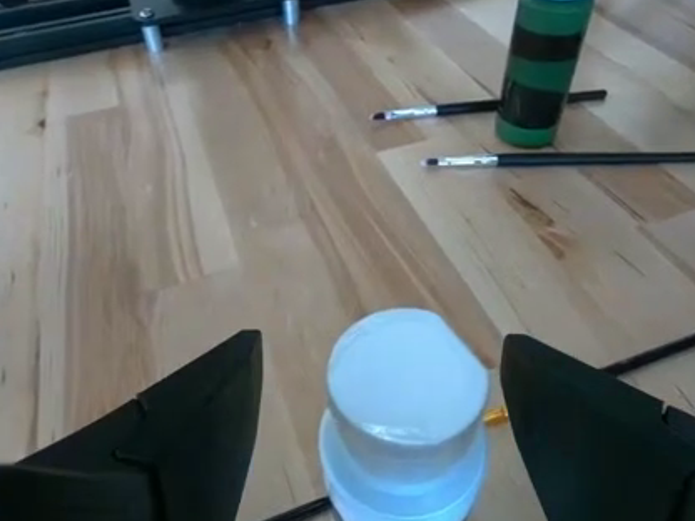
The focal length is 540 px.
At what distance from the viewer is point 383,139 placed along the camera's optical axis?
1.010ft

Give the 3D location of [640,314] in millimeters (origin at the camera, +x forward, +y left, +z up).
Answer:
(218, -118, -22)

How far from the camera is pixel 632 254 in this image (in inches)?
9.45

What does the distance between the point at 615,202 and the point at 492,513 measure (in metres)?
0.168

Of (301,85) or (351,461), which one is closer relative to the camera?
(351,461)

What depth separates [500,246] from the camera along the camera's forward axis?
0.247m

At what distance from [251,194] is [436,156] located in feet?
0.334

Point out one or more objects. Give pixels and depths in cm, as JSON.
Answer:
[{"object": "small white-capped bottle", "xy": [405, 423], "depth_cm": 8.5}]

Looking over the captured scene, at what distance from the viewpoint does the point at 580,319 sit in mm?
217

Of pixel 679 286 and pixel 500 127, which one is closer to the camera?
pixel 679 286

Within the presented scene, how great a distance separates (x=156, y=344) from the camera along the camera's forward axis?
216 millimetres

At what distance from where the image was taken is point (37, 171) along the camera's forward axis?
30.0cm

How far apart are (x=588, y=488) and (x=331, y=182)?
22.4cm

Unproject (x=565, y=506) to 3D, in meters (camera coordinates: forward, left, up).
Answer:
(0.082, -0.033, -0.038)

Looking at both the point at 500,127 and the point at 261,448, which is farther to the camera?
the point at 500,127

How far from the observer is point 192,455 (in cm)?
6.8

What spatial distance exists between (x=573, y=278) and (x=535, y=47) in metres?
0.112

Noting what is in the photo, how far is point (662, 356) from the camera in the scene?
20.3 cm
